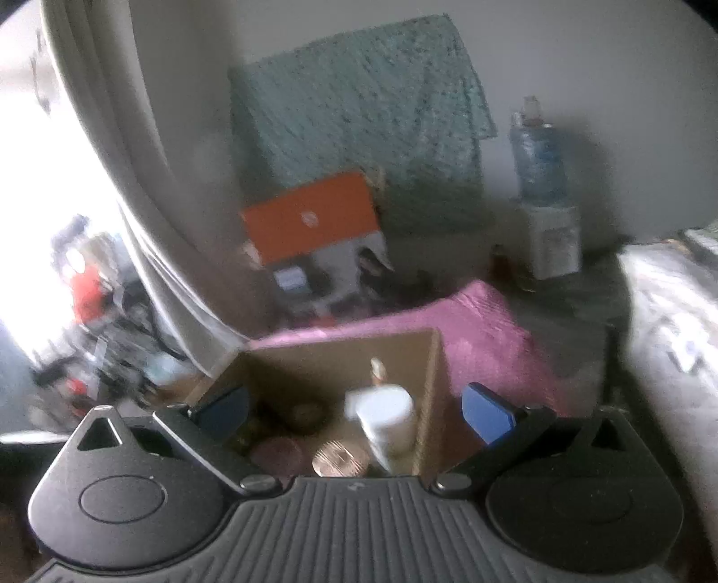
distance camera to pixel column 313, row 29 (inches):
50.2
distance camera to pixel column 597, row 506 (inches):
1.6
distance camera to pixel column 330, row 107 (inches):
57.8
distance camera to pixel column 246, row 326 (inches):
56.8
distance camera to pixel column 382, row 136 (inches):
59.4
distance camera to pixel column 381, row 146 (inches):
60.4
